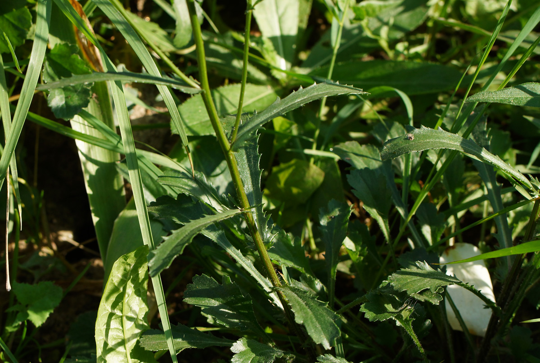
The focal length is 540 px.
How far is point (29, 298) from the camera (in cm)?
32.8
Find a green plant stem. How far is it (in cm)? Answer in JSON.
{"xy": [235, 170], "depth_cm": 21.7}
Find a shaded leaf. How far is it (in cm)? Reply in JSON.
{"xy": [445, 142], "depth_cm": 23.8}
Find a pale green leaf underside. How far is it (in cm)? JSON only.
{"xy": [118, 77], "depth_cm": 18.5}
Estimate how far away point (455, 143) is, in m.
0.238
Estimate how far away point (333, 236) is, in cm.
29.5
